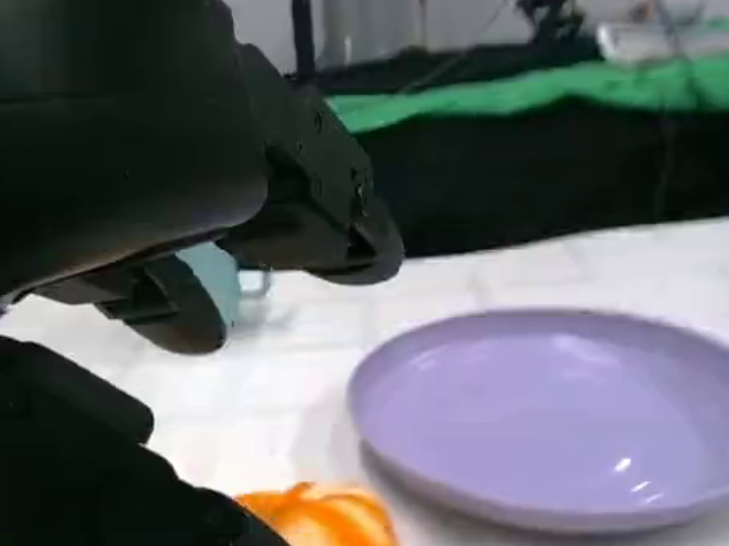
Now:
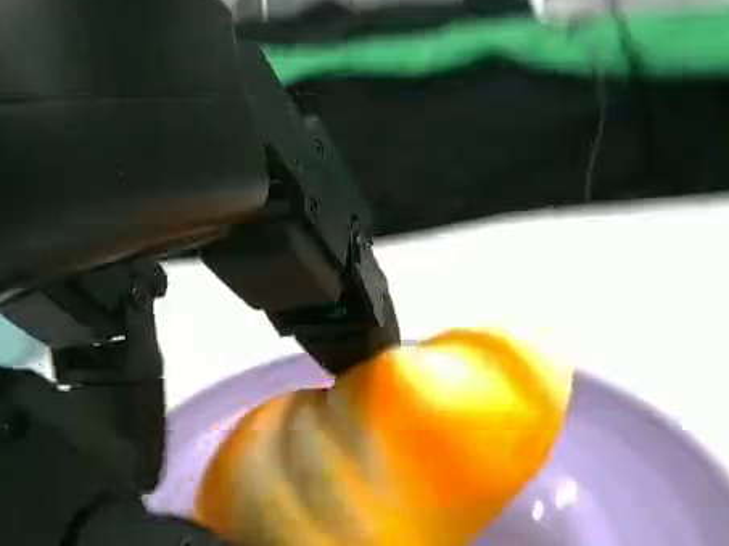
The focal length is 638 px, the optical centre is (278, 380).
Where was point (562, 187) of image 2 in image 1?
[636, 205]
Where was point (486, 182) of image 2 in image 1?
[569, 202]
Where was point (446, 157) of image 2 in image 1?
[534, 181]
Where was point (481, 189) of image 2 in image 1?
[565, 208]
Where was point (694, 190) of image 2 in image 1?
out of view
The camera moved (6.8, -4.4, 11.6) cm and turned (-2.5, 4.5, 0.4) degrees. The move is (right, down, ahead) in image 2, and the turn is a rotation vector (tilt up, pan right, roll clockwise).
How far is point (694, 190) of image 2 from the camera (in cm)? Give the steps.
In image 1: out of view, so can't triangulate
Depth by eye ≈ 54.1 cm
